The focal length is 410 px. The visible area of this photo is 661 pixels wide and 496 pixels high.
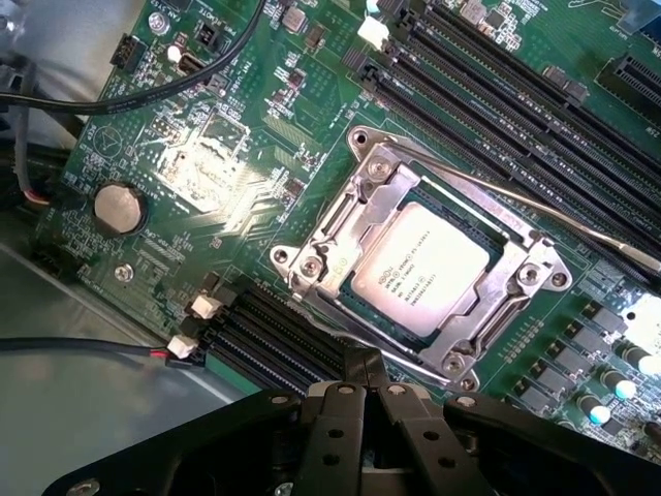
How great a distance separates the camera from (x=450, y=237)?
0.488 ft

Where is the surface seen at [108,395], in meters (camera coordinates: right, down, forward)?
(-0.094, 0.061, 0.172)

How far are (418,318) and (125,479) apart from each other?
4.38 inches

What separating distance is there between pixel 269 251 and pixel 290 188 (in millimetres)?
27

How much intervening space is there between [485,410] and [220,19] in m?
0.16

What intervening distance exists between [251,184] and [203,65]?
0.148 ft

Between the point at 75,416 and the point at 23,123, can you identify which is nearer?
the point at 23,123

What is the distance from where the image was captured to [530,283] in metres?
0.15

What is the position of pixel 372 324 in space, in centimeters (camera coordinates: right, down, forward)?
(1.7, 2.9, 16.4)

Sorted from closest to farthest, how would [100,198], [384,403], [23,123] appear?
[384,403], [23,123], [100,198]

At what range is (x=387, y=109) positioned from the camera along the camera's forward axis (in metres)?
0.15

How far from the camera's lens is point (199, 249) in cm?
16.9

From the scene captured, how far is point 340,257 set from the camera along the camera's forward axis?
15.5 centimetres

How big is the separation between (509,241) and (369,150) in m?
0.06

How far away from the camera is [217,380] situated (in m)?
0.17

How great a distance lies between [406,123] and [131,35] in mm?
110

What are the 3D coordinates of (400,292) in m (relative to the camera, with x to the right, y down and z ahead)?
(0.027, 0.015, 0.155)

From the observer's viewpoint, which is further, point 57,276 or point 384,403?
point 57,276

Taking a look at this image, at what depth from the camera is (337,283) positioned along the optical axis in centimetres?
15.6

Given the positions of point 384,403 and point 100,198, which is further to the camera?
point 100,198

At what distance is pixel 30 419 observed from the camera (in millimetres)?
179

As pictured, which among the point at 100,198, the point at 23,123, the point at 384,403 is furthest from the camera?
the point at 100,198

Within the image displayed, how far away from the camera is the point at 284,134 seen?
156mm
